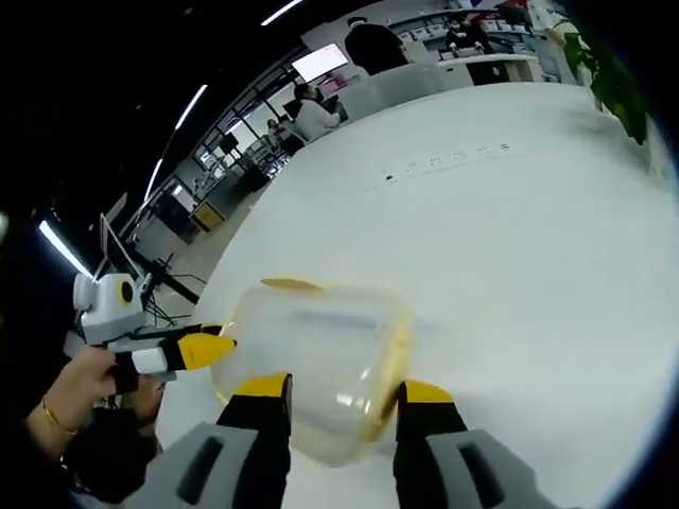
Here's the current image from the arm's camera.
1. What distance is the spot at pixel (x=352, y=110) from the camera at? Answer in cm. Tell me briefly.
Depth: 74.4 centimetres.
2. What distance is the table at (x=530, y=244) from the camera at? Answer in cm. Tell me briefly.
Depth: 14.4 centimetres.
3. What distance is the spot at pixel (x=149, y=286) from the camera at? Answer in cm. Tell me briefly.
Depth: 44.8 centimetres.
